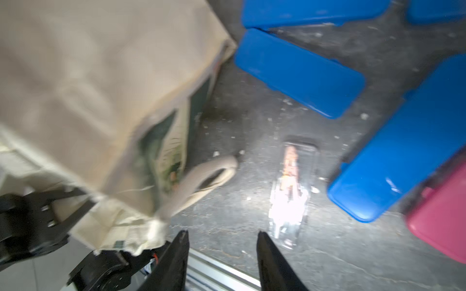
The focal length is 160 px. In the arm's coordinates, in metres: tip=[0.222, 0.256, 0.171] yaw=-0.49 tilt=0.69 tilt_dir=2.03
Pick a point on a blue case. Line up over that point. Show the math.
Blue case: pixel (324, 85)
Going straight down, the gripper lands at: (291, 176)
Gap right in the image ≈ 0.036 m
Gap up in the image ≈ 0.107 m
Image right, in the arm's axes = (cos(yaw), sin(yaw)) = (cos(-0.49), sin(-0.49)) = (0.882, -0.471)
Image up, in the arm's axes = (-sin(yaw), cos(yaw)) = (0.471, 0.882)
Move = gap right × image right + gap up × image up = 0.036 × (0.882, -0.471) + 0.107 × (0.471, 0.882) = (0.082, 0.077) m
Target = tip + move = (0.222, 0.256) + (0.082, 0.077) = (0.304, 0.333) m
Length of the move = √(0.082² + 0.077²) = 0.112 m
Lined up before moving (within 0.02 m)? 0.112 ≥ 0.02, so no
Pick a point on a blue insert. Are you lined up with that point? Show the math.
Blue insert: pixel (264, 13)
Going straight down, the gripper lands at: (291, 176)
Gap right in the image ≈ -0.036 m
Gap up in the image ≈ 0.201 m
Image right, in the arm's axes = (cos(yaw), sin(yaw)) = (cos(-0.49), sin(-0.49)) = (0.882, -0.471)
Image up, in the arm's axes = (-sin(yaw), cos(yaw)) = (0.471, 0.882)
Move = gap right × image right + gap up × image up = -0.036 × (0.882, -0.471) + 0.201 × (0.471, 0.882) = (0.063, 0.194) m
Target = tip + move = (0.222, 0.256) + (0.063, 0.194) = (0.285, 0.450) m
Length of the move = √(0.063² + 0.194²) = 0.204 m
Lined up (within 0.02 m)? 0.204 ≥ 0.02, so no
